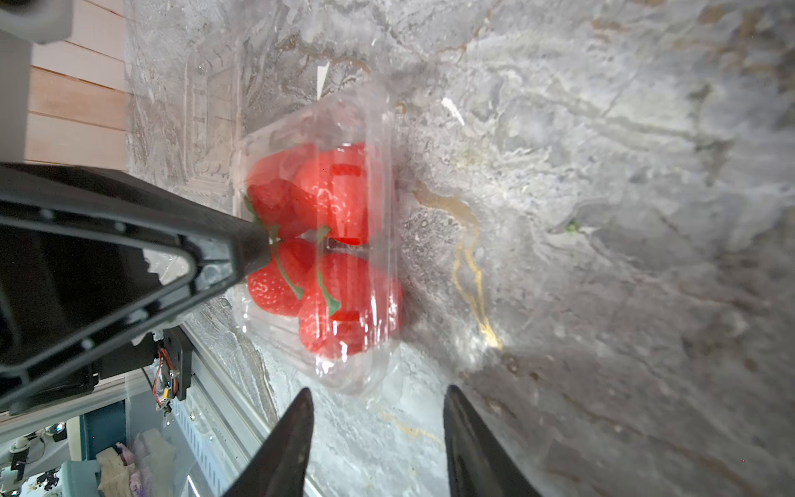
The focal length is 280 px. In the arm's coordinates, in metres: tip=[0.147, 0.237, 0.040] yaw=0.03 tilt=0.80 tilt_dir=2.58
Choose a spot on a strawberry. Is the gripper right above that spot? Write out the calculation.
Strawberry: pixel (349, 311)
Spot straight below the gripper: (428, 371)
Gap right in the picture ≈ -0.015 m
Gap up in the picture ≈ 0.026 m
Picture right, in the arm's axes = (cos(yaw), sin(yaw)) = (cos(0.03), sin(0.03)) = (1.000, 0.030)
Picture up, in the arm's axes = (-sin(yaw), cos(yaw)) = (-0.030, 1.000)
Move = gap right · picture right + gap up · picture up = -0.015 · (1.000, 0.030) + 0.026 · (-0.030, 1.000) = (-0.016, 0.026) m
New position = tip + move = (0.147, 0.237) + (-0.016, 0.026) = (0.131, 0.263) m
Length of the move = √((-0.016)² + 0.026²) = 0.031 m
Lined up (within 0.02 m)? 0.031 ≥ 0.02, so no
